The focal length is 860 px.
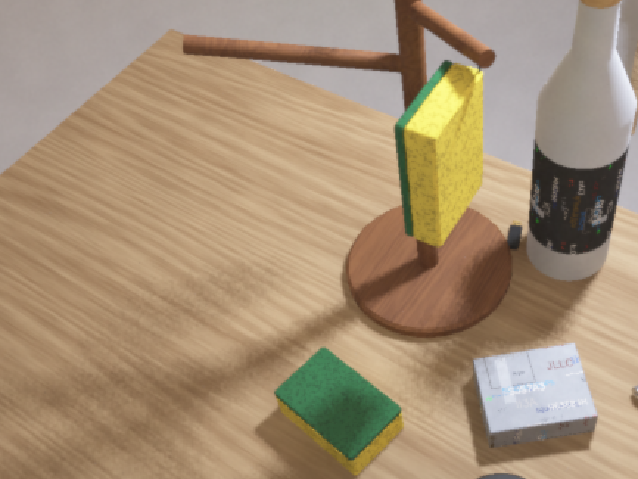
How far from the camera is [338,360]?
0.733 meters

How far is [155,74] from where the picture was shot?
1.072 meters

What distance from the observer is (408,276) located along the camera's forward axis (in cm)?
80.4

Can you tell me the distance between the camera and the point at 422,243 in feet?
2.556

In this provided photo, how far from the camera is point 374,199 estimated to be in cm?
89.0

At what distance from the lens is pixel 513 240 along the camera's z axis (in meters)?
0.823
